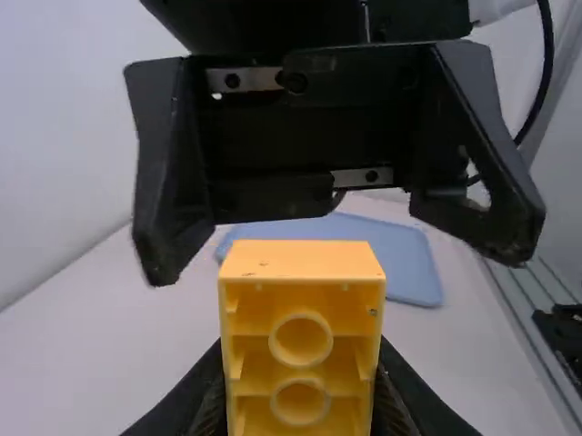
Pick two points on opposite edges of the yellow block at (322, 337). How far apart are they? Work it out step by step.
True size ~ 3.3 cm
Opposite edges: (221, 337), (381, 337)
Size in pixels = 381 - 221 = 160 px
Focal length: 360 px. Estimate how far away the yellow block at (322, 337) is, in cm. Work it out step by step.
Distance = focal length * true size / size in pixels = 360 * 3.3 / 160 = 7.4 cm
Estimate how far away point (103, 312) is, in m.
0.458
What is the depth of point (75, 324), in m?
0.433
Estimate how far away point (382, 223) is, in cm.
81.4
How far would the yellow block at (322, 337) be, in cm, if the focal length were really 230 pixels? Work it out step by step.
Distance = focal length * true size / size in pixels = 230 * 3.3 / 160 = 4.7 cm
